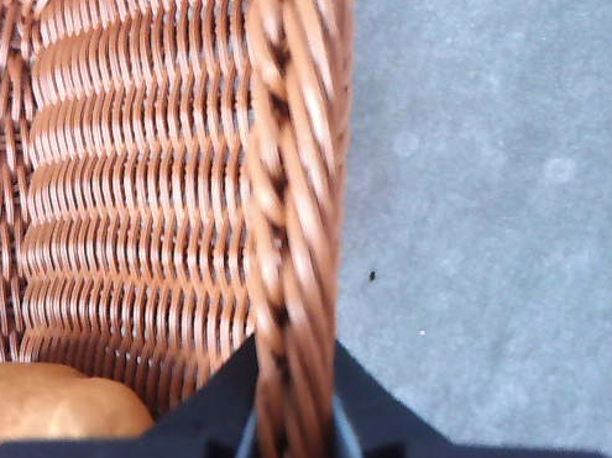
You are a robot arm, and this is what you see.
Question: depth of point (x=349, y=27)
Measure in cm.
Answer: 9.4

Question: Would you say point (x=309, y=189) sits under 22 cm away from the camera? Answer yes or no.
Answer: Yes.

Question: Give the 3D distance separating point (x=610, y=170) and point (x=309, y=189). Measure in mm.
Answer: 160

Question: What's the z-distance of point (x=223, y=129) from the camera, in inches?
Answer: 7.0

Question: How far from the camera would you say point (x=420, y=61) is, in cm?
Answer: 24.2

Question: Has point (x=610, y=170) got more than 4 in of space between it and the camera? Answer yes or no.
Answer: Yes.

